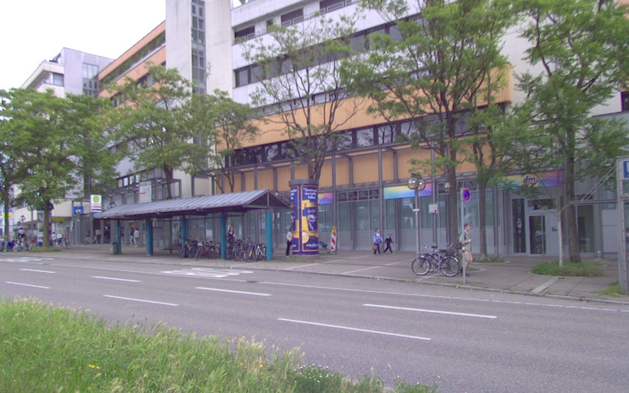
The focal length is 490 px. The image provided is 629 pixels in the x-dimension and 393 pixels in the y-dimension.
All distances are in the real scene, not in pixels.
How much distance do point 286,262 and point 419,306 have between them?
14.9 m

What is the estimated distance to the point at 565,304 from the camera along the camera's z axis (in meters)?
11.7

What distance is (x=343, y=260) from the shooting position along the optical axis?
84.7 feet

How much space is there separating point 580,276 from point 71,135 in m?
35.0

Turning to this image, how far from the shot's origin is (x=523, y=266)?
69.3ft

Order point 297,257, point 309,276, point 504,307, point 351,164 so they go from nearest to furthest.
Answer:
point 504,307 < point 309,276 < point 297,257 < point 351,164

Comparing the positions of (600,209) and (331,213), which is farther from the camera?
(331,213)

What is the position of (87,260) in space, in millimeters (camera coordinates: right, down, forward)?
(-14195, 3910, 29998)

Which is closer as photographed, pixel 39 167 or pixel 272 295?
pixel 272 295

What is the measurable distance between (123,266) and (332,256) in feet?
38.4

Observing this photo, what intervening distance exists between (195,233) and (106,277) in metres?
12.7

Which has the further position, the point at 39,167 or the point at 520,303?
the point at 39,167

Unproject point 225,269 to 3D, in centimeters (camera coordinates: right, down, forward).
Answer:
(-427, 342, 2320)

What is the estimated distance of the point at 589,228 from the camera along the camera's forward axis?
1096 inches

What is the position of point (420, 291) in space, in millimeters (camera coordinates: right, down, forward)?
(3184, 2772, 14528)

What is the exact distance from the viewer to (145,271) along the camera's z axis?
2272 centimetres

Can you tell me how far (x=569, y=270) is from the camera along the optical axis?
56.4 feet

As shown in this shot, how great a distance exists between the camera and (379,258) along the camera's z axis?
2725 centimetres

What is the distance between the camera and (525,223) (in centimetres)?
2998

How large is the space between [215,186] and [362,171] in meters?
14.1

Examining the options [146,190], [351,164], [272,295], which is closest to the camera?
[272,295]

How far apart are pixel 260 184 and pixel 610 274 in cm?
2587

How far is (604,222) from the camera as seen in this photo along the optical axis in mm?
25206
